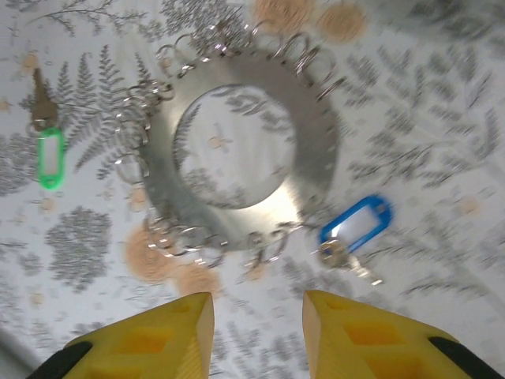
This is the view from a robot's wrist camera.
**If you scanned the image starting at its left edge, which would you reach last, the green key seen at (50,156) or the blue key seen at (355,225)?**
The blue key

**Starting at the blue key seen at (355,225) in the picture, which direction, left or right, leads horizontally to the green key seen at (50,156)?**
Left

**If the robot must leave behind whichever item appears nearer the bottom of the photo, which of the blue key seen at (355,225) or the green key seen at (50,156) does it take?**
The green key

**Suppose the image is mirrored top-to-bottom; is the blue key seen at (355,225) then positioned lower in it than the green key seen at (50,156)?**
No

